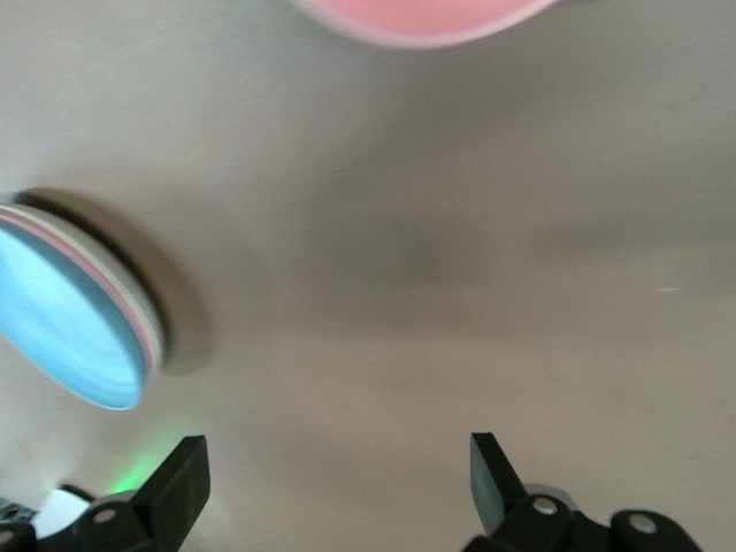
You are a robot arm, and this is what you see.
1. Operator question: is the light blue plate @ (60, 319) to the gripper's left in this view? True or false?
True.
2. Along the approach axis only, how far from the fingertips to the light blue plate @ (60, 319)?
0.224m.
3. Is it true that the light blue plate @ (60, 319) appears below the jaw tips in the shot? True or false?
False.
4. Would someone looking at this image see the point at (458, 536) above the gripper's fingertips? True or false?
False.
